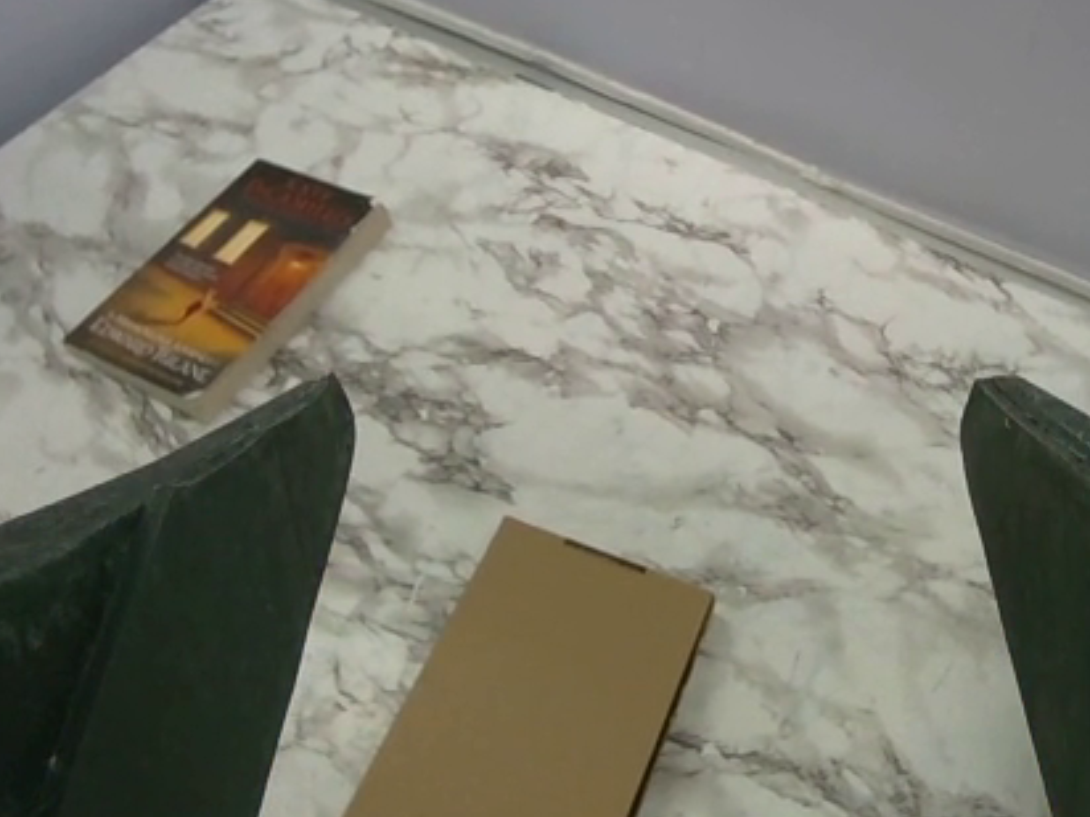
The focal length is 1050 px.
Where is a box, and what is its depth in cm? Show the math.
Position in the image: (514, 762)
Edges: (409, 699), (641, 788)
Size in the image = sqrt((641 - 409)^2 + (788 - 699)^2) = 248 px
Physical size: about 13.0 cm
Distance = focal length * physical size / size in the image = 1050 * 13.0 / 248 = 55.0 cm
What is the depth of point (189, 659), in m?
0.10
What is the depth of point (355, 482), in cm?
65.4
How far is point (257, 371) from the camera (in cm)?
70.3
